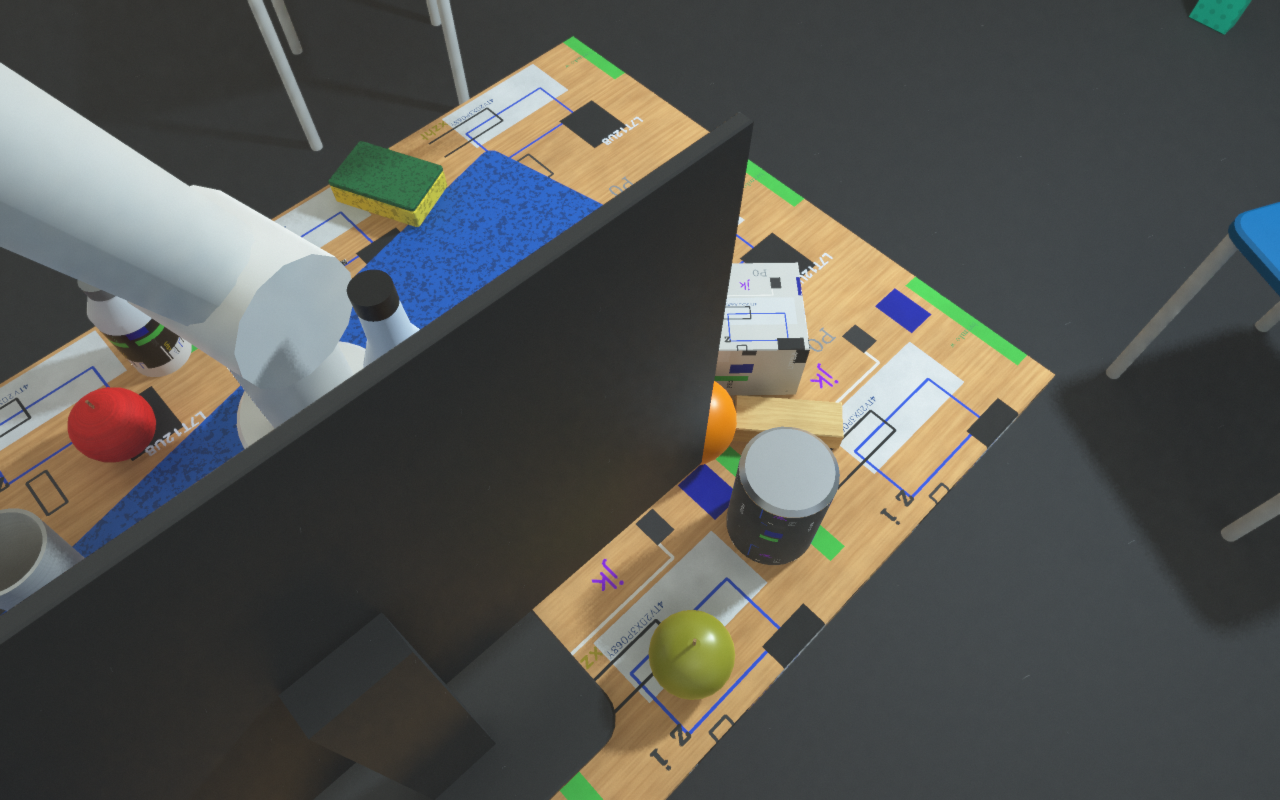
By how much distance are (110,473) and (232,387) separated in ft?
0.40

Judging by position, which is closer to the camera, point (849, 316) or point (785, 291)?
point (785, 291)

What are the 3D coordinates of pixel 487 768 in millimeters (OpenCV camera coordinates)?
(-110, 265, 616)

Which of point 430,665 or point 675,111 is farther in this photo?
point 675,111

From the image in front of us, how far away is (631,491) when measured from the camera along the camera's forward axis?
1.801 ft

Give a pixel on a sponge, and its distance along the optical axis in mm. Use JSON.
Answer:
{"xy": [388, 183], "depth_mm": 874}

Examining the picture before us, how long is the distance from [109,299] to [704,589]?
0.55m

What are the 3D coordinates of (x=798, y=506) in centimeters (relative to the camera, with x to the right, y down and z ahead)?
(11.3, 7.6, 61.2)

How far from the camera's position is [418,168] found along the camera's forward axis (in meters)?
0.88

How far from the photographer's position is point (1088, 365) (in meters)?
1.82

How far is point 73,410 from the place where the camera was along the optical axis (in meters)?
0.71

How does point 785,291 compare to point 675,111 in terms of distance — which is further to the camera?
point 675,111

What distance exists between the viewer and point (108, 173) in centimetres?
43.6

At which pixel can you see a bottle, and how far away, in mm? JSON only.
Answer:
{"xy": [136, 334], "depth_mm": 739}

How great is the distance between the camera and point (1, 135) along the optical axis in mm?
380

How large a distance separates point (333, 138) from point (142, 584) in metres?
2.10

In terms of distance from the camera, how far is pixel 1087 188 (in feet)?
6.80

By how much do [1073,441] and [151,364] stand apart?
162.7 cm

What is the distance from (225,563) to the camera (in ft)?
0.95
